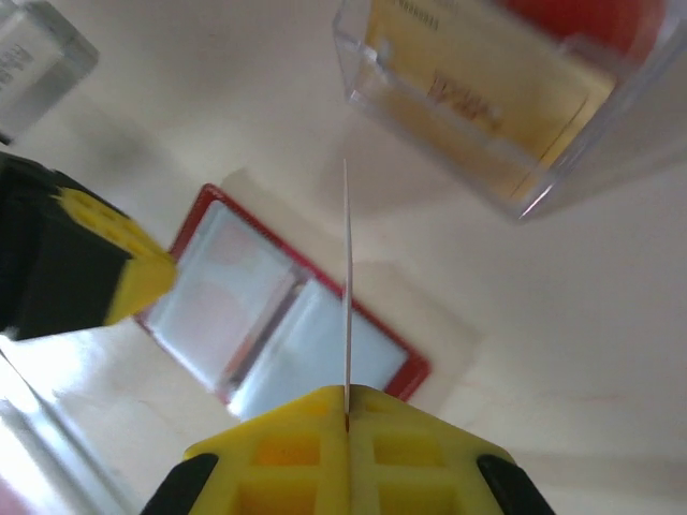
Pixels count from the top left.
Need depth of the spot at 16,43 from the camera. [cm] Roughly 12.9 centimeters
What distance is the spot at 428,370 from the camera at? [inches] Roughly 8.0 inches
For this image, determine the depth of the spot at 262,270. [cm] Roughly 22.6 centimeters
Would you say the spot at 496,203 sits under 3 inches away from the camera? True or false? False
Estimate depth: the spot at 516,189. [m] Roughly 0.171 meters
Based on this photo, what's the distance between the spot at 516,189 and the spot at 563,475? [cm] Roughly 12.9 centimeters
